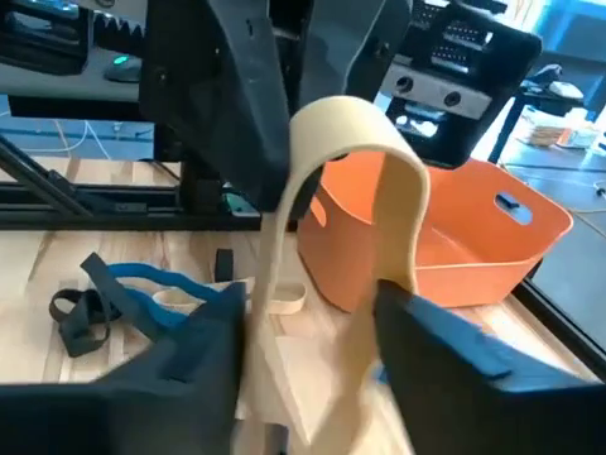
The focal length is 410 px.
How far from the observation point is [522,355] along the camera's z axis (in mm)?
69

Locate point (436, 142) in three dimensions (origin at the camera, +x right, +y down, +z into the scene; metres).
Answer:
(0.056, -0.036, 0.177)

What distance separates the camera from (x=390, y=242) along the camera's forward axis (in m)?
0.102

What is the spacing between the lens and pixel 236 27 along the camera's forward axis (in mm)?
94

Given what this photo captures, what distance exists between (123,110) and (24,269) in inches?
16.87

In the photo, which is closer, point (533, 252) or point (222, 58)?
point (222, 58)

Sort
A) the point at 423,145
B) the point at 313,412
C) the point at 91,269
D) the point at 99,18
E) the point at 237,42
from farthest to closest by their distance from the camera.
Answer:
the point at 91,269 > the point at 313,412 > the point at 423,145 > the point at 99,18 > the point at 237,42

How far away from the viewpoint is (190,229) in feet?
1.599

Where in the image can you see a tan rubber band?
(352, 190)

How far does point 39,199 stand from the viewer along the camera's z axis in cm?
44.3

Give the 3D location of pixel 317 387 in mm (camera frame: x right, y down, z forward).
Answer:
(12, 133, 342)

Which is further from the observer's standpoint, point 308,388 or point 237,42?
point 308,388

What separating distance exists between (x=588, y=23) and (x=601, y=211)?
2309 millimetres

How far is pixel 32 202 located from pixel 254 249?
10.14 inches

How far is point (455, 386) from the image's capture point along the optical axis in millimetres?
68

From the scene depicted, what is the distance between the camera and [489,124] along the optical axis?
0.527 feet

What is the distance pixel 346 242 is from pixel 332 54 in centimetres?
28.3

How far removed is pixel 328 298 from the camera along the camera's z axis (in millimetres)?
429
